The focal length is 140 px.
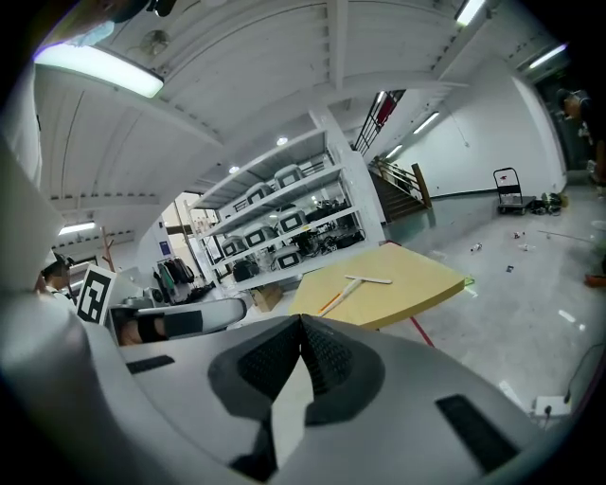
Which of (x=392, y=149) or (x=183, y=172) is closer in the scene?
(x=183, y=172)

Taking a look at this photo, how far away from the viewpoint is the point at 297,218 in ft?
5.081

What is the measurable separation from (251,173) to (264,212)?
22.51 inches

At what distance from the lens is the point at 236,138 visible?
70.34 inches

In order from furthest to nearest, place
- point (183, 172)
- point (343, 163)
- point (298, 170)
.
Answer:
point (183, 172) > point (298, 170) > point (343, 163)

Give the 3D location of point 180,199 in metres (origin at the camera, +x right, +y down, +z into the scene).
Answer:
(-5.280, -1.925, 4.952)

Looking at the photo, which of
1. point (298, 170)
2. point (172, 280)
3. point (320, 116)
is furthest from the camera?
point (172, 280)

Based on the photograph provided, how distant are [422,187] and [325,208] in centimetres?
353.9

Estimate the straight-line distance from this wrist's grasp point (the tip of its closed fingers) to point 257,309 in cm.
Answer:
212.4

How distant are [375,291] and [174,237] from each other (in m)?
6.391

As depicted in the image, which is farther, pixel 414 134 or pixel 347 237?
pixel 414 134

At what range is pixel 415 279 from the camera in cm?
38.5

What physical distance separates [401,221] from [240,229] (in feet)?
13.008

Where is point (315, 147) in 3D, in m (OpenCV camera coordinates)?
(0.166, -1.158, 1.521)

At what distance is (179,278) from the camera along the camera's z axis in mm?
3414

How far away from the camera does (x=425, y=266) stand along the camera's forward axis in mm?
414

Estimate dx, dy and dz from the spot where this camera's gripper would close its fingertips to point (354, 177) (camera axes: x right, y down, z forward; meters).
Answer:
(0.496, -0.666, 1.105)

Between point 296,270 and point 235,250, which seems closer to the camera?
point 296,270

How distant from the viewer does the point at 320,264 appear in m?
1.458

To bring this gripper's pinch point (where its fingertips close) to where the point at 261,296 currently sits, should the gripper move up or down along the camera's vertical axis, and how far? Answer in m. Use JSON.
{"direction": "down", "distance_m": 0.613}

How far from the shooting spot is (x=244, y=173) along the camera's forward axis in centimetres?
145.4

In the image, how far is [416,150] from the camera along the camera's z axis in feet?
11.385

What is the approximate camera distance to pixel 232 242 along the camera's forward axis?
1.762 meters

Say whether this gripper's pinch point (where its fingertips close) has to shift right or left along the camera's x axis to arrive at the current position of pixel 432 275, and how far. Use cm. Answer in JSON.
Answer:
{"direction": "right", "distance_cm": 42.0}

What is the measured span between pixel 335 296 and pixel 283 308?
1369 millimetres

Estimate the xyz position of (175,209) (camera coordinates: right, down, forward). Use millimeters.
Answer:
(-5125, -1374, 4600)

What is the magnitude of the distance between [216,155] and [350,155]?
2.042 m
